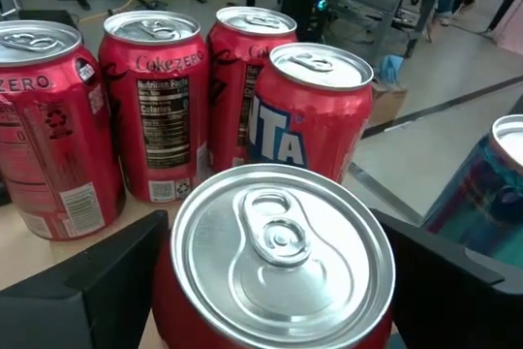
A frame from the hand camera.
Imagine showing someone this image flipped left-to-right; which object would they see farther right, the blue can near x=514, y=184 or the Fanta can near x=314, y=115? The Fanta can
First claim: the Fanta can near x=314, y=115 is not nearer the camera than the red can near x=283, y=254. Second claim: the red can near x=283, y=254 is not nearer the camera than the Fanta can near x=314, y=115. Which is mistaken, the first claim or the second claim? The second claim
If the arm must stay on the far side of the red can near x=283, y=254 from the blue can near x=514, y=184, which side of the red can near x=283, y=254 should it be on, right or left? Left
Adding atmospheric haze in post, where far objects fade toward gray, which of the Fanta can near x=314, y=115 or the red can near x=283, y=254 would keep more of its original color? The red can
